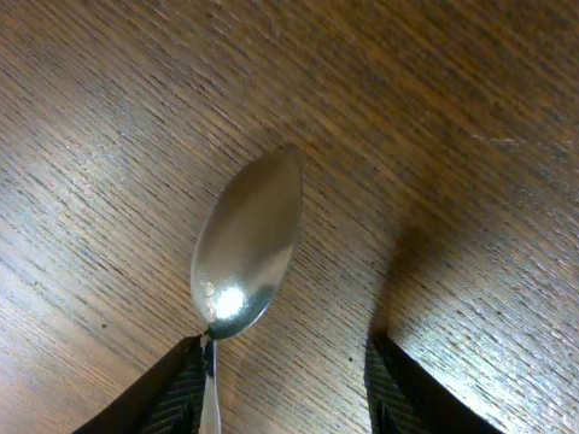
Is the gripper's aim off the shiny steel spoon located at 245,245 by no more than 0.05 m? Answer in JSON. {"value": true}
